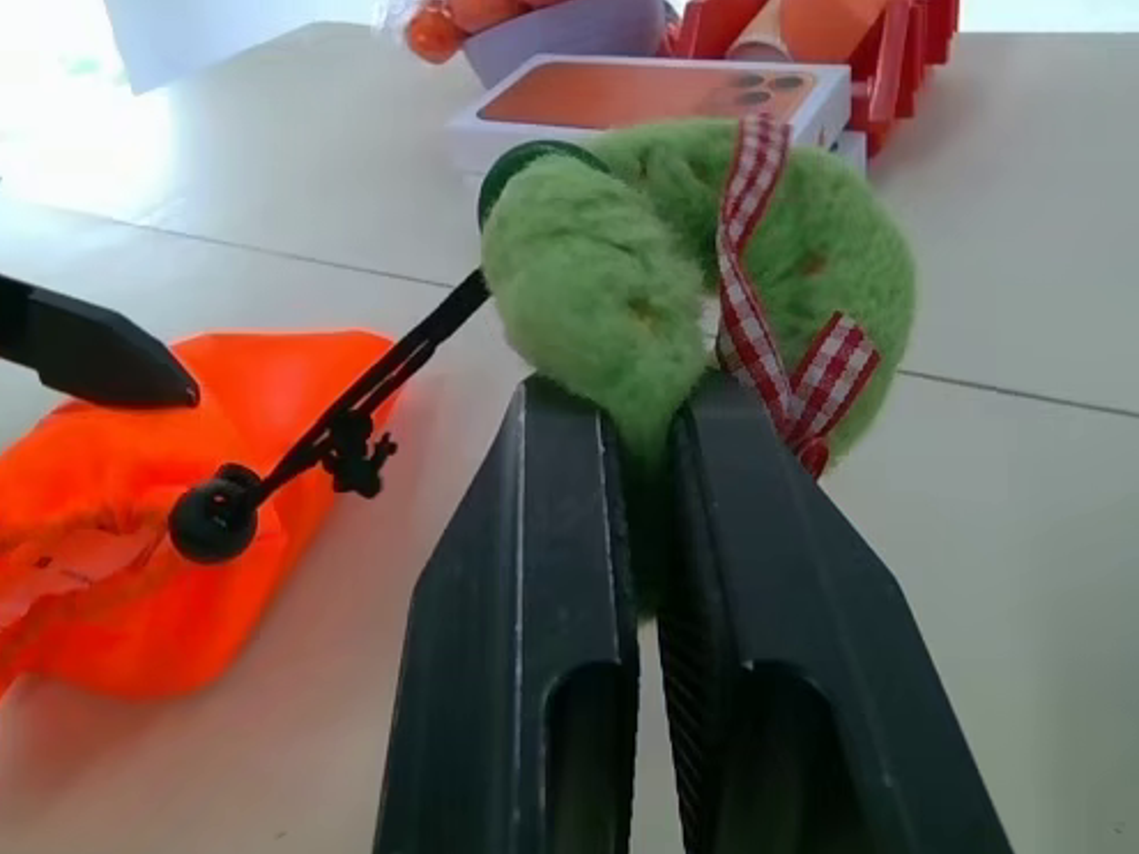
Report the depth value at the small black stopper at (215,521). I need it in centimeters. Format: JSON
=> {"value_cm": 18.8}
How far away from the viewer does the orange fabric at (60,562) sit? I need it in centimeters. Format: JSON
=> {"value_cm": 22.3}
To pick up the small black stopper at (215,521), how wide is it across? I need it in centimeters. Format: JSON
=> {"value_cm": 1.8}
